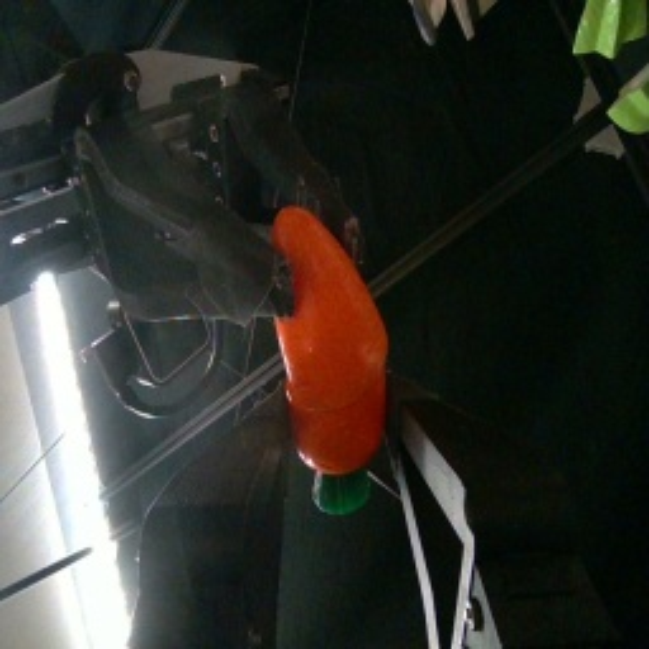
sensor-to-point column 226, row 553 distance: 0.069 meters
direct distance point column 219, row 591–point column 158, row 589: 0.011 meters
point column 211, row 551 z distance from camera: 0.069 meters
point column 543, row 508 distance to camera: 0.072 meters
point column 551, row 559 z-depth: 0.072 meters
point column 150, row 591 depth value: 0.069 meters
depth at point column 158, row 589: 0.069 meters
